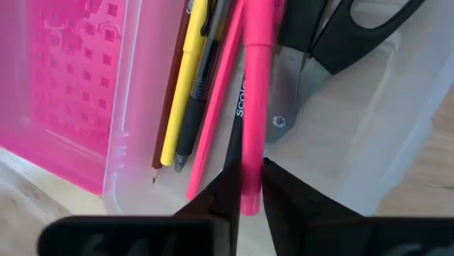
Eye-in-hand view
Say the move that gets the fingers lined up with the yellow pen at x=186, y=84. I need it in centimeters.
3.4 centimetres to the left, 3.3 centimetres up.
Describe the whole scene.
A black gripper reaches over a clear plastic bin and holds a bright pink stick-shaped item. Other stationery lies in the bin, and a pink plastic container sits to the left. A light wood-toned surface shows at the edges.
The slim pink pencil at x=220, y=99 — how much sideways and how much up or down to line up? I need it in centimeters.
1.5 centimetres to the left, 2.6 centimetres up.
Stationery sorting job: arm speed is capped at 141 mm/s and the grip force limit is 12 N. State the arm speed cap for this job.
141 mm/s
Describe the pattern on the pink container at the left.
It has a grid of small square shapes.
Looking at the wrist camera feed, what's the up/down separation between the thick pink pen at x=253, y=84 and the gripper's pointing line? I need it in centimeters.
4.0 centimetres up.
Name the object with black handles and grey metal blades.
It is a pair of scissors.
